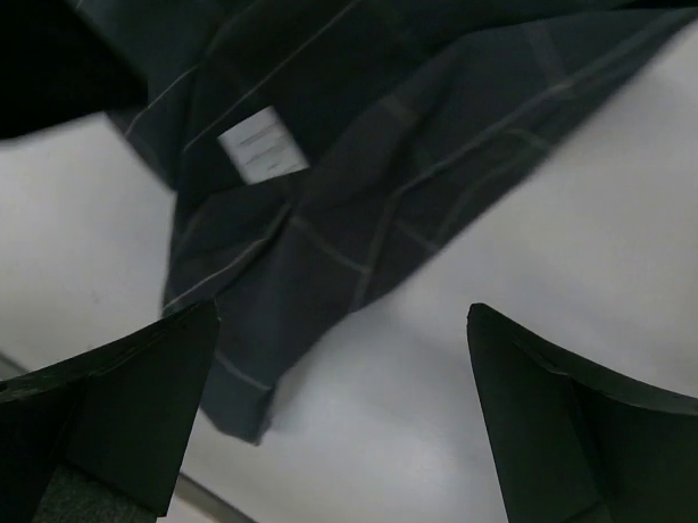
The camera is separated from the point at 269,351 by 28.7 cm.
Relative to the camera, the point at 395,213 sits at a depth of 28.9 cm.
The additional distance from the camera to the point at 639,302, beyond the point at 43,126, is 13.5 cm.
